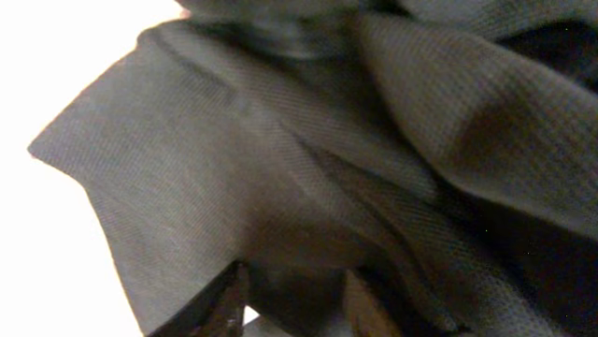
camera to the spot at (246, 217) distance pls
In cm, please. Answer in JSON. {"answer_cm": 9.2}
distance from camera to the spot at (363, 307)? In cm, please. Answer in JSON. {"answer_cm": 7.5}
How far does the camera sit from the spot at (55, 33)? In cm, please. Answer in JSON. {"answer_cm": 9.2}
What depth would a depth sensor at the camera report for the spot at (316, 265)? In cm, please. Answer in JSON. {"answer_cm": 9.1}
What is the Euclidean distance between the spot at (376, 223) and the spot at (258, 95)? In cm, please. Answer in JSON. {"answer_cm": 4.8}
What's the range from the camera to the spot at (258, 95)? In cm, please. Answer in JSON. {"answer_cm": 8.4}
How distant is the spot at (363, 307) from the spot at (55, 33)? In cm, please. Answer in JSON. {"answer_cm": 11.9}
